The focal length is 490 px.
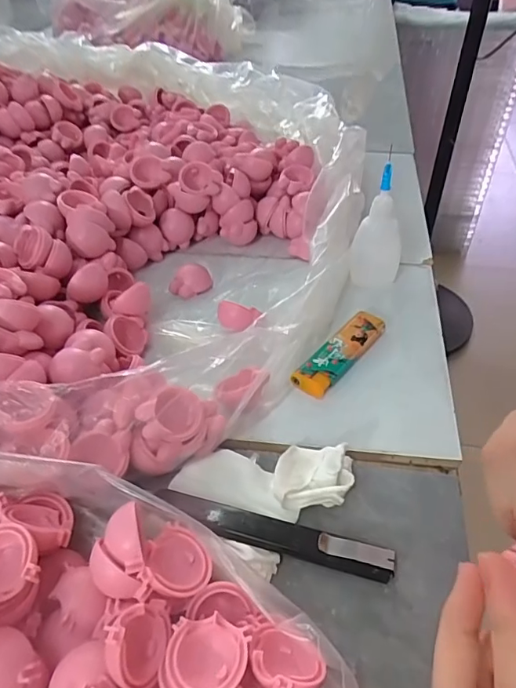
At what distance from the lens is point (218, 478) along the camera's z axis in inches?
10.23

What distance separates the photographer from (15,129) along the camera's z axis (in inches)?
20.16

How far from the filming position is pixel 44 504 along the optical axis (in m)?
0.234

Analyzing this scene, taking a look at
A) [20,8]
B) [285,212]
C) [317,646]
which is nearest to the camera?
[317,646]

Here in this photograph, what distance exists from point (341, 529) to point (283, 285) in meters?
0.196

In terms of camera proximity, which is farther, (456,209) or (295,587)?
(456,209)

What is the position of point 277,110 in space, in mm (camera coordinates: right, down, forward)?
(21, -246, 539)

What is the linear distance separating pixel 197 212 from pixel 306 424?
213 millimetres

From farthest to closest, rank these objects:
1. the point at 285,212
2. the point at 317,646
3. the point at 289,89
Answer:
the point at 289,89 > the point at 285,212 > the point at 317,646

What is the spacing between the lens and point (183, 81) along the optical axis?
57.3 cm

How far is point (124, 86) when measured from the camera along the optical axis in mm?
627

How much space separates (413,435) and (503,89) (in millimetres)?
1620

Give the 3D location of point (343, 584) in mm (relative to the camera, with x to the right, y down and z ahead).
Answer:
(40, 111, 222)

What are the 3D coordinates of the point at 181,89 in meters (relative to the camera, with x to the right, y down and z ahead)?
(-0.086, -0.286, 0.578)

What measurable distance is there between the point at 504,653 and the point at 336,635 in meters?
0.084

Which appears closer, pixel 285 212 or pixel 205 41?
pixel 285 212

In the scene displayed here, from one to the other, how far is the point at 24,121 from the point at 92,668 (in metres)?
0.507

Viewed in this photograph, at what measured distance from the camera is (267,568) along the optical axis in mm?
225

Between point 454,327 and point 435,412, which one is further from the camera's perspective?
point 454,327

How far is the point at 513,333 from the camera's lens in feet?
5.712

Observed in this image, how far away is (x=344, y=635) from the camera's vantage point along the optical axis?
8.13 inches

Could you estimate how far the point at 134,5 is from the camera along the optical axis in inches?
32.10

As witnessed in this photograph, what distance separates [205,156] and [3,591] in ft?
1.237
